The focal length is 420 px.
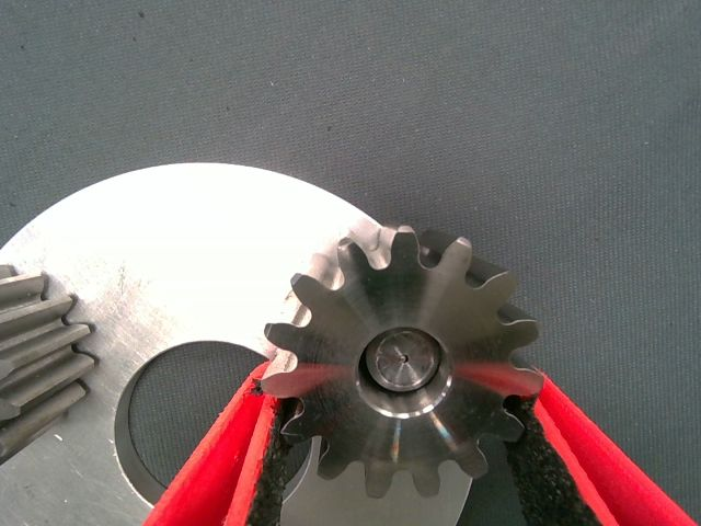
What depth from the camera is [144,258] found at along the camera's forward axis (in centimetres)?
10.0

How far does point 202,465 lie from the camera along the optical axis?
6.2 cm

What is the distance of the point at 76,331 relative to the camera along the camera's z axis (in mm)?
95

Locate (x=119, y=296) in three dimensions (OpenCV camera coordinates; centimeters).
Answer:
(-5.7, 1.0, 10.1)

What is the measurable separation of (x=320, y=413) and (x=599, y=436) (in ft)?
0.150

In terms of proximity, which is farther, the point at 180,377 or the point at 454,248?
the point at 180,377

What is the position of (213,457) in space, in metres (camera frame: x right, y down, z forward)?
(-0.022, 0.031, 0.064)

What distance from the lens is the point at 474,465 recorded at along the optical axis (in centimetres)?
7.6

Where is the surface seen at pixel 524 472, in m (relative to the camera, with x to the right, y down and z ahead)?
(0.031, 0.039, 0.076)

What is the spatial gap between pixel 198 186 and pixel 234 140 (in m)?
0.016

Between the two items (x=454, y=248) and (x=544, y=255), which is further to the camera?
(x=544, y=255)

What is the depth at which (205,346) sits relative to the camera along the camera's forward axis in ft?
0.358

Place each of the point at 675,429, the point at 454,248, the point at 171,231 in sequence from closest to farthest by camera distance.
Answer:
the point at 454,248
the point at 171,231
the point at 675,429

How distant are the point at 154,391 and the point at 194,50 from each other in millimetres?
88

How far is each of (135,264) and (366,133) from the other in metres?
0.065

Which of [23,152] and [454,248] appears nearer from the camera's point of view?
[454,248]

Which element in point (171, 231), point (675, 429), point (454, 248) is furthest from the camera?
point (675, 429)

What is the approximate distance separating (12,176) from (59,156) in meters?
0.013

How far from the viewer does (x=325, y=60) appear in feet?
0.345

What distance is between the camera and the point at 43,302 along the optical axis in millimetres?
90

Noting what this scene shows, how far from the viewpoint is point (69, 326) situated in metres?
0.098

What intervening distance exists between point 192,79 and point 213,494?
0.092 m

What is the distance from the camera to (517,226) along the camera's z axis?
0.369ft
